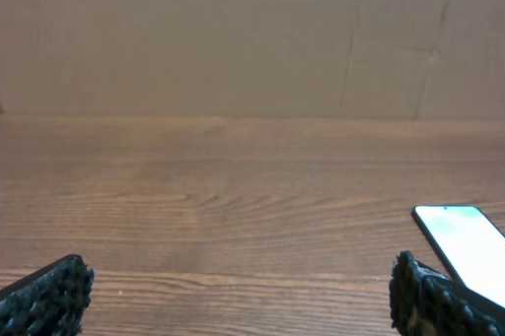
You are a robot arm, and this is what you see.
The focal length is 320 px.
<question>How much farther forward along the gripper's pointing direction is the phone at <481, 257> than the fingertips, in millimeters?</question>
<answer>160 millimeters in the pointing direction.</answer>
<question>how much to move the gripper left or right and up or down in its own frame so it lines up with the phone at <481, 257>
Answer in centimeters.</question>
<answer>To center the phone at <481, 257> on the tool axis, the gripper moves 22.6 centimeters to the right and 14.5 centimeters down.</answer>
